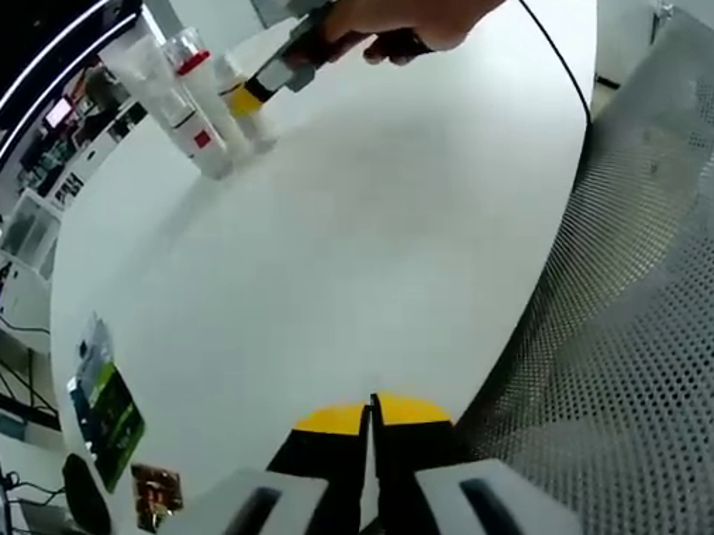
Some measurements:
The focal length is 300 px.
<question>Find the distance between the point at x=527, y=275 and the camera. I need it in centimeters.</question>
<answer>15.0 cm</answer>
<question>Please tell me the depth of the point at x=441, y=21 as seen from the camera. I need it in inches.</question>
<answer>5.1 in</answer>
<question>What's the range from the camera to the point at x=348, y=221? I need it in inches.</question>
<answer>8.1 in</answer>
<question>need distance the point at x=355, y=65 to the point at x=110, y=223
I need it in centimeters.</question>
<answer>46.4 cm</answer>
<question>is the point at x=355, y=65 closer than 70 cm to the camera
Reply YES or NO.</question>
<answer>YES</answer>
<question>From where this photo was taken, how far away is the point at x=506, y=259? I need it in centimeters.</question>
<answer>15.9 cm</answer>
